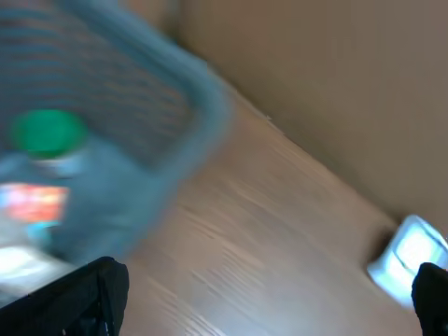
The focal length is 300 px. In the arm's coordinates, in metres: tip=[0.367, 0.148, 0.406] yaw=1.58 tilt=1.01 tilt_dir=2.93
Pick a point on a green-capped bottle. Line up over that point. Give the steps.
Green-capped bottle: at (51, 140)
Where the gripper would land: (170, 323)
Gap right in the image ≈ -0.192 m
Gap up in the image ≈ 0.205 m
Image right, in the arm's axes = (cos(yaw), sin(yaw)) = (cos(1.58), sin(1.58)) = (-0.009, 1.000)
Image up, in the arm's axes = (-sin(yaw), cos(yaw)) = (-1.000, -0.009)
Move = gap right × image right + gap up × image up = -0.192 × (-0.009, 1.000) + 0.205 × (-1.000, -0.009) = (-0.203, -0.194) m
Goal = tip + move = (0.367, 0.148) + (-0.203, -0.194) = (0.164, -0.046) m
Distance to move = √((-0.203)² + (-0.194)²) = 0.281 m
Lined up before the move (within 0.02 m)? 0.281 ≥ 0.02, so no
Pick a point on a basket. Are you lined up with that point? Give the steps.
Basket: at (187, 103)
Where the gripper would land: (170, 323)
Gap right in the image ≈ -0.032 m, ignoring height (the point only appears right of the landing spot because of the viewpoint)
Gap up in the image ≈ 0.191 m
Image right, in the arm's axes = (cos(yaw), sin(yaw)) = (cos(1.58), sin(1.58)) = (-0.009, 1.000)
Image up, in the arm's axes = (-sin(yaw), cos(yaw)) = (-1.000, -0.009)
Move = gap right × image right + gap up × image up = -0.032 × (-0.009, 1.000) + 0.191 × (-1.000, -0.009) = (-0.191, -0.034) m
Goal = tip + move = (0.367, 0.148) + (-0.191, -0.034) = (0.176, 0.114) m
Distance to move = √((-0.191)² + (-0.034)²) = 0.194 m
Lined up (within 0.02 m)? 0.194 ≥ 0.02, so no
